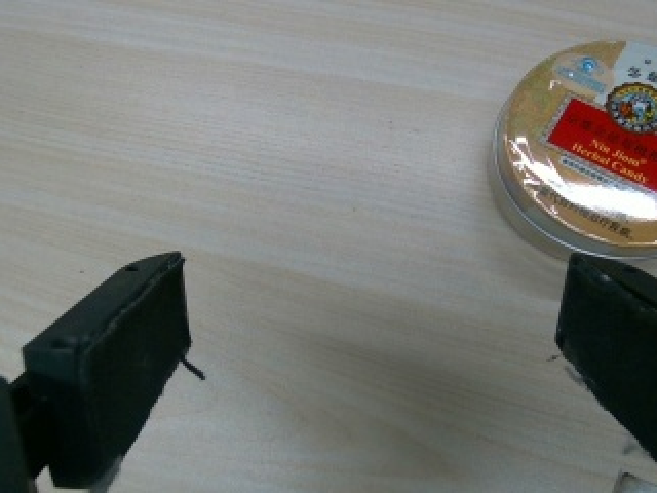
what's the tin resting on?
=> a light wood-grain surface
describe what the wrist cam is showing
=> A round gold Nin Jiom Herbal Candy tin sits at the upper right of a pale wood-grain surface, with two black gripper fingers at the lower left and right.
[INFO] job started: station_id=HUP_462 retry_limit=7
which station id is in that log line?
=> HUP_462
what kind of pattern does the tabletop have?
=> pale streaky wood grain
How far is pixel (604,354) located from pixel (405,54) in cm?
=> 13.8 centimeters.
